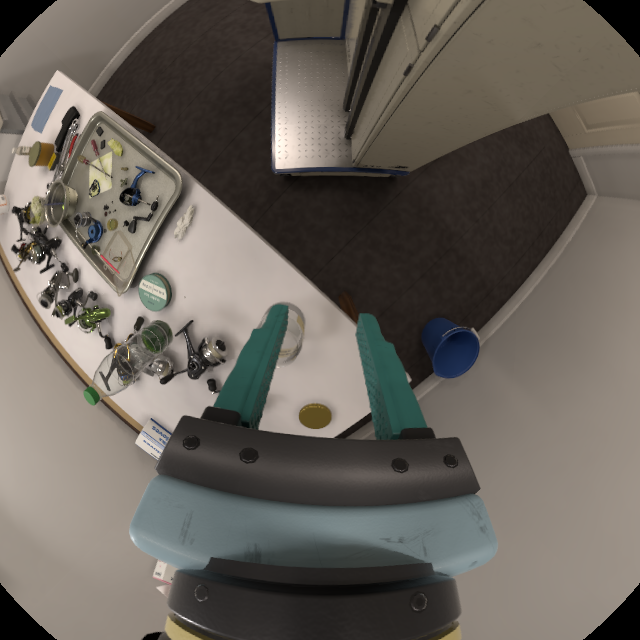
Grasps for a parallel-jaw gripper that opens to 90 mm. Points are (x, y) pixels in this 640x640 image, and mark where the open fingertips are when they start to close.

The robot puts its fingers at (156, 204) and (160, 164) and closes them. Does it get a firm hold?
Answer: No

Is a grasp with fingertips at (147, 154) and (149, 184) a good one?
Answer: No

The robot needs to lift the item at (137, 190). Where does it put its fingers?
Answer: [[144, 205], [148, 165]]

